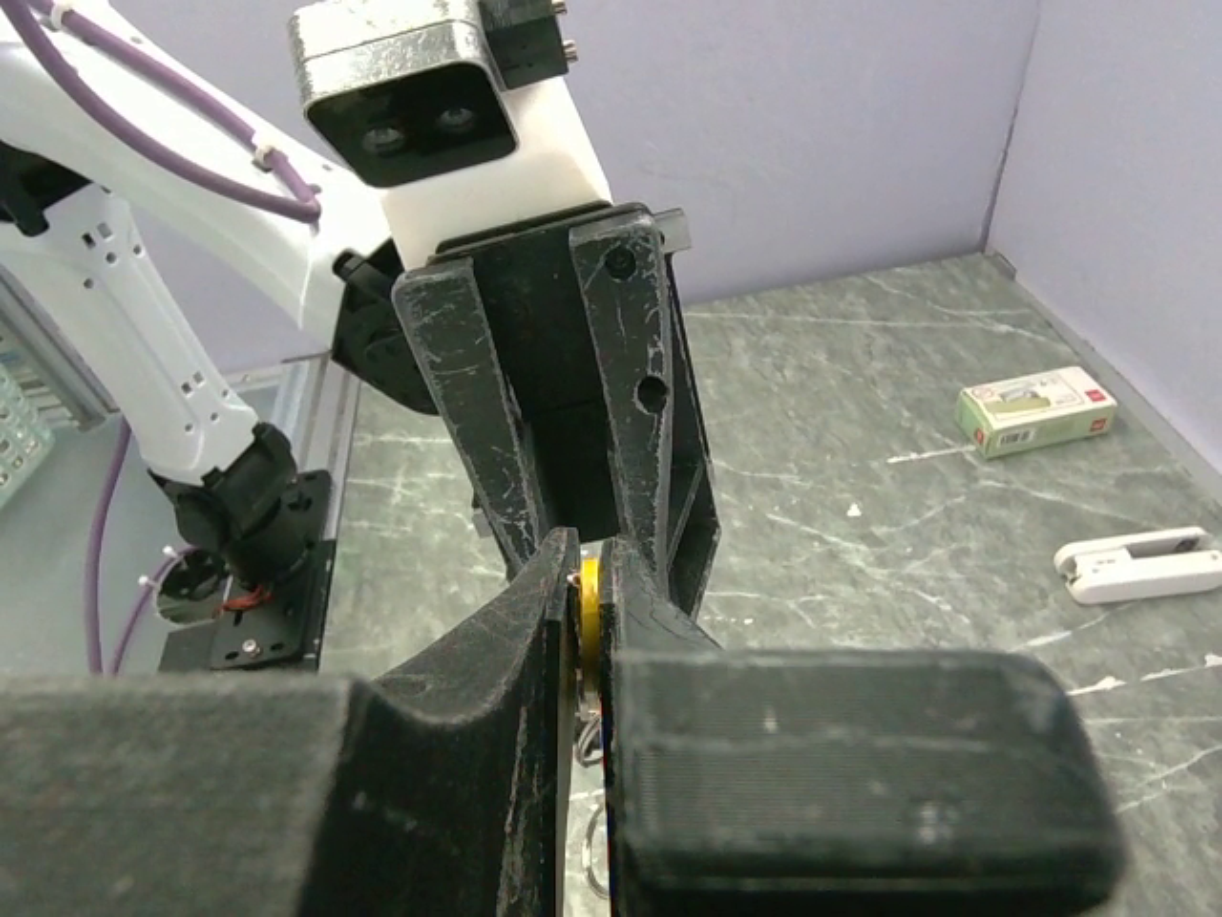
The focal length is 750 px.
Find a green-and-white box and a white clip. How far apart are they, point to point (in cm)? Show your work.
Green-and-white box: at (1032, 409), depth ≈ 61.8 cm
White clip: at (1140, 562), depth ≈ 51.7 cm
Difference across the image ≈ 11.4 cm
Depth difference = 61.8 - 51.7 = 10.1 cm
Distance = √(difference across the image² + depth difference²) = √(11.4² + 10.1²) = 15.2 cm
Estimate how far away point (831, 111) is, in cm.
73.8
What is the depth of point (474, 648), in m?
0.09
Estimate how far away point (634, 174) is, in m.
0.75
